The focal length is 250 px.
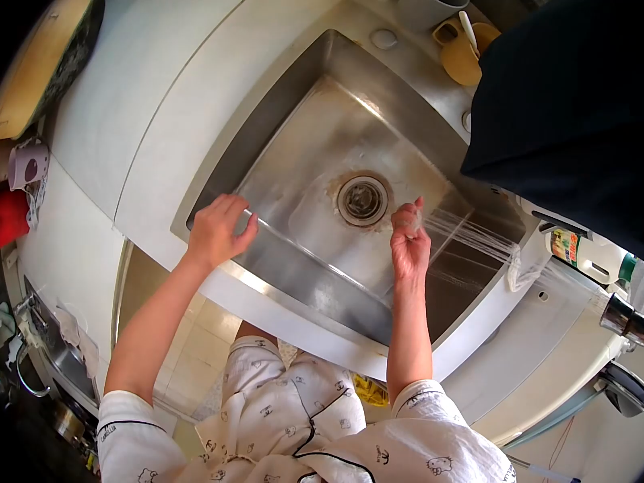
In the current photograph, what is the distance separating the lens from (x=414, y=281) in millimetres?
373

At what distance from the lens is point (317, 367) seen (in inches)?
21.72

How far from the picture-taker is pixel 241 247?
0.34 metres

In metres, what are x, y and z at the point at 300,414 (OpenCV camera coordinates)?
(-0.049, 0.327, 0.384)

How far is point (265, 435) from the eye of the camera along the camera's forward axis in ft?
1.08

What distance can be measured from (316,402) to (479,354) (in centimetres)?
41.6

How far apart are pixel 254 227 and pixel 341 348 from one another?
26.6 cm

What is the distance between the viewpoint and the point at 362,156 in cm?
48.3

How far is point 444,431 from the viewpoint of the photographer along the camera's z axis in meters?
0.18

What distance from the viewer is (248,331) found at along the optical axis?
64.3cm

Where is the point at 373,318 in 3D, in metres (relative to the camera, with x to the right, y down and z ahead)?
(0.110, 0.169, 0.511)

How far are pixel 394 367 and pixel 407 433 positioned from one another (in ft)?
0.49

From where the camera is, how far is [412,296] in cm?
36.9

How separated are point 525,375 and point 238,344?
0.73 m

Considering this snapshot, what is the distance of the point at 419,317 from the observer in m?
0.36

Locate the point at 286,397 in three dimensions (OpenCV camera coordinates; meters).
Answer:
(-0.077, 0.307, 0.414)
